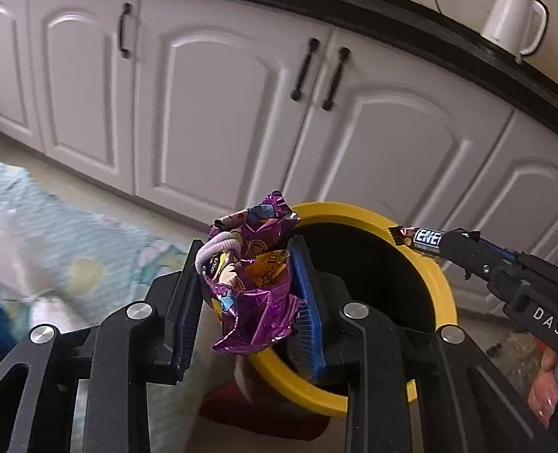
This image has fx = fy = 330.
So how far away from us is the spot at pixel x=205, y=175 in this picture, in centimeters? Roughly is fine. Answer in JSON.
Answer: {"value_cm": 78}
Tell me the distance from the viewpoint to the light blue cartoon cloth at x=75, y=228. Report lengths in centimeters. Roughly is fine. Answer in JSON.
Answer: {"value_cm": 25}
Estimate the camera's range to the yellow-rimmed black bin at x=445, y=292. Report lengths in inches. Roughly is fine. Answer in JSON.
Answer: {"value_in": 15}
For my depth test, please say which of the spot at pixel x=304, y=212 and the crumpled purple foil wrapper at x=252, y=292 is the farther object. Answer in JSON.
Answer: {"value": "spot at pixel x=304, y=212"}
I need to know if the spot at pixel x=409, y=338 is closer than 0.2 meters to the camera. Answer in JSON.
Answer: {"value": true}
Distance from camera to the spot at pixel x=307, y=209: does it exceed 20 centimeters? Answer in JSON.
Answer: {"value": true}
